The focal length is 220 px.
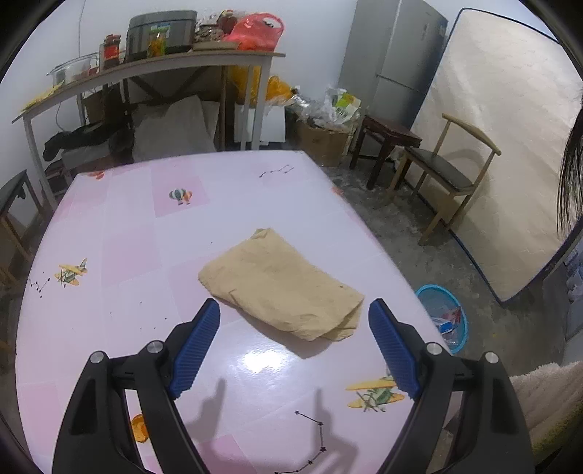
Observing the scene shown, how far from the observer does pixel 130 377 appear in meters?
0.056

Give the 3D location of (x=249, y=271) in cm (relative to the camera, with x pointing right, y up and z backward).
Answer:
(-4.6, -2.8, -24.6)

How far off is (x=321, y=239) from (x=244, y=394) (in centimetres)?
23.1

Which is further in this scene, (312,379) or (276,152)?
(276,152)

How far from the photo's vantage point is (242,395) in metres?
0.169

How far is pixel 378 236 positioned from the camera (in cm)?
110.9

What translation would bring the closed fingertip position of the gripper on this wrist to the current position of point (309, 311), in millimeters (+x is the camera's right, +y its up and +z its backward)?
(17, -25, -67)

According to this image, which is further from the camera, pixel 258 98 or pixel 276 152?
pixel 258 98

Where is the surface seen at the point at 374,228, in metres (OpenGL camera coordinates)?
(0.449, 0.092, -1.144)

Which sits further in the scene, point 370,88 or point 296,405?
point 370,88

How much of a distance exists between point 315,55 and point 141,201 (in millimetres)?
2090

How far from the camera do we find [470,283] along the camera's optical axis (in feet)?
3.288

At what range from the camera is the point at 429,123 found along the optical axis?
1.295 meters

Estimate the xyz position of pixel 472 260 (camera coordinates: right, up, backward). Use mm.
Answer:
(1197, -98, -1126)

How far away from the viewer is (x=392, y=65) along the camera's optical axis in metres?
1.153

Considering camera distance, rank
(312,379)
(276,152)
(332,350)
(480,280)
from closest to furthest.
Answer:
(312,379) < (332,350) < (276,152) < (480,280)

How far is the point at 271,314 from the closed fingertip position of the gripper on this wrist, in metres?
0.082

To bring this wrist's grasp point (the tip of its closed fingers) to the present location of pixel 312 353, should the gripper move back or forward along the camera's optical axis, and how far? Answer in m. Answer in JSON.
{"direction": "forward", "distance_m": 0.079}

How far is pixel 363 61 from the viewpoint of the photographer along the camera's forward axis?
1320 millimetres

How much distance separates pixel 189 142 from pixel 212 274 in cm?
121.7

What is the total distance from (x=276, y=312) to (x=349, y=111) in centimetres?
177.2

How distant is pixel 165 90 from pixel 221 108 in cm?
52.6

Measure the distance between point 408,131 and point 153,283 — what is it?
5.308ft

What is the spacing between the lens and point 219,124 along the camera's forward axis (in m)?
1.258

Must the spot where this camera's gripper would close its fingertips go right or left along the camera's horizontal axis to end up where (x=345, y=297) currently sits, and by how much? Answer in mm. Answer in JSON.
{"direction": "right", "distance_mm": 54}

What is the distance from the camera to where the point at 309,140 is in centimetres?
136.0

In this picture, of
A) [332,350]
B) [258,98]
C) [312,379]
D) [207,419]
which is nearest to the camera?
[207,419]
